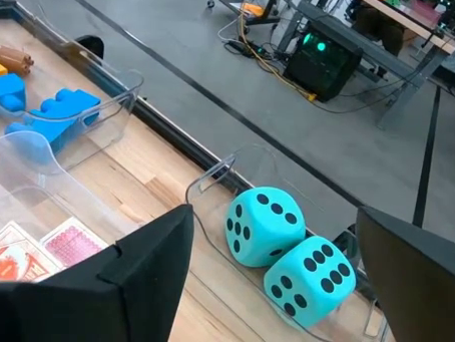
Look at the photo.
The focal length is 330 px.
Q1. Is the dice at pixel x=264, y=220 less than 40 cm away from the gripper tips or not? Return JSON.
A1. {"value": true}

